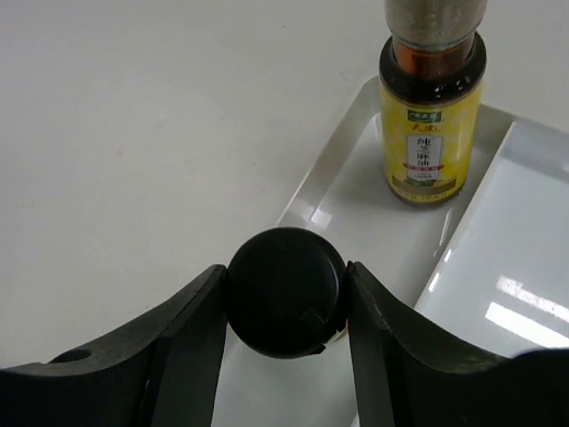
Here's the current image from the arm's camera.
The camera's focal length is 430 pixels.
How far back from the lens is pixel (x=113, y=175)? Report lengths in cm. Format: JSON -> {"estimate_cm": 30.9}
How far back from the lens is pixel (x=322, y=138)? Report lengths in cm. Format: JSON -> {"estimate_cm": 27.4}
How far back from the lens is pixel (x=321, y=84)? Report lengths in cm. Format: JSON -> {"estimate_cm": 28.8}
